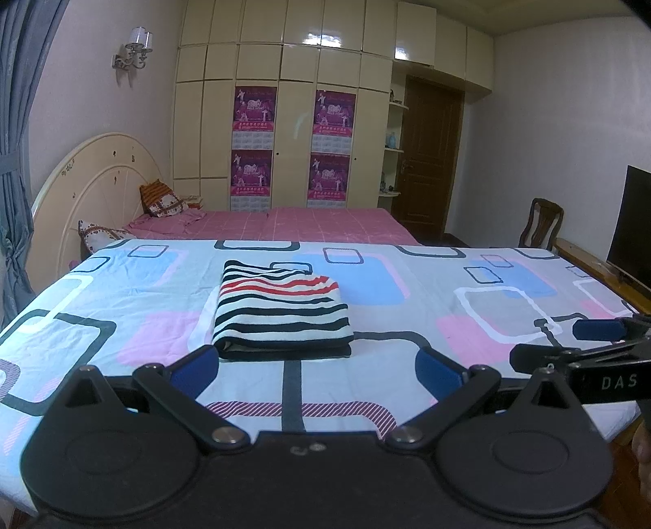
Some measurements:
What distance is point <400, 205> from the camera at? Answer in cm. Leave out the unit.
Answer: 348.5
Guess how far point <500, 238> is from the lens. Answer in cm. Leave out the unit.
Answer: 280.9
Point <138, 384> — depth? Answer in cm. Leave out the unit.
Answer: 8.0
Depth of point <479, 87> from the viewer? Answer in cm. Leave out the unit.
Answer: 263.1
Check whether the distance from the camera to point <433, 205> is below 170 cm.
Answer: No.
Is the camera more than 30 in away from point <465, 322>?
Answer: No.
